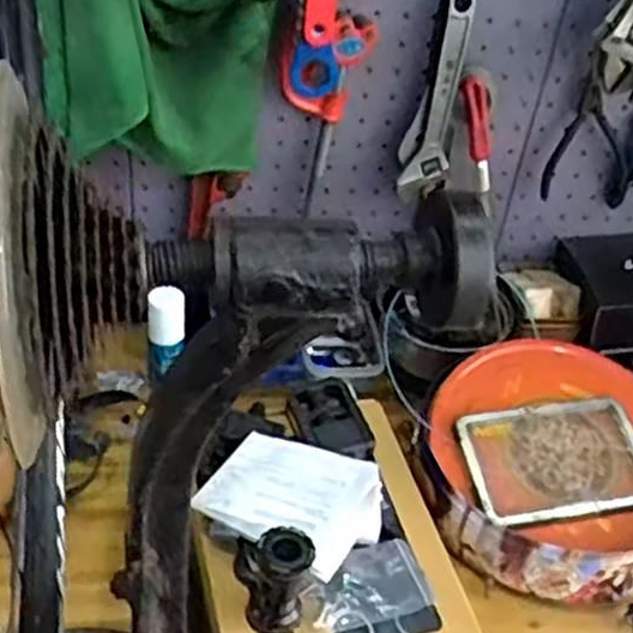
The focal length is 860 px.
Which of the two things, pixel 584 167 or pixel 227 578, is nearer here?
pixel 227 578

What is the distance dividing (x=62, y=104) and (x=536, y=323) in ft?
1.89

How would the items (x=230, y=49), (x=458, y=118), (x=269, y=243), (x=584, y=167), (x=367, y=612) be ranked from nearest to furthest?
1. (x=269, y=243)
2. (x=367, y=612)
3. (x=230, y=49)
4. (x=458, y=118)
5. (x=584, y=167)

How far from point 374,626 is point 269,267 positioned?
0.51m

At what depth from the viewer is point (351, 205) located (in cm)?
102.4

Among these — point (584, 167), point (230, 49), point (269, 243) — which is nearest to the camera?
point (269, 243)

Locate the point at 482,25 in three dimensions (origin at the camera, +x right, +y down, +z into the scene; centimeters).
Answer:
(17.3, -30.3, 90.8)

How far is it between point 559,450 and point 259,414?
0.32 m

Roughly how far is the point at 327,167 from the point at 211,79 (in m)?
0.21

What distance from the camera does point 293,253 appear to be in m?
0.34

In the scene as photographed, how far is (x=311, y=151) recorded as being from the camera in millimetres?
970

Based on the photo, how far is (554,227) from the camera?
1.08 m

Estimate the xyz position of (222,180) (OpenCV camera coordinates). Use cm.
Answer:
(-10.7, -15.5, 98.8)

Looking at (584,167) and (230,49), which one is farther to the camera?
(584,167)

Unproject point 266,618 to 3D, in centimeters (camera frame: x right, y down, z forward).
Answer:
(-4.2, 25.3, 71.9)

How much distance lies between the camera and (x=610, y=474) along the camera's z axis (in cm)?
88.5

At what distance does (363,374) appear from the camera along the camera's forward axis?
100.8cm

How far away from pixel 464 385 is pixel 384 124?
30.1cm

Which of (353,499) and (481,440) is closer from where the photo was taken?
(353,499)

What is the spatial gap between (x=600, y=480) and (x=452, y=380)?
0.18 m

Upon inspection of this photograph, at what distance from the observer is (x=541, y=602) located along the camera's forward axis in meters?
0.84

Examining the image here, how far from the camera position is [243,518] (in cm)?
74.2

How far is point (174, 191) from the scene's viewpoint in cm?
99.2
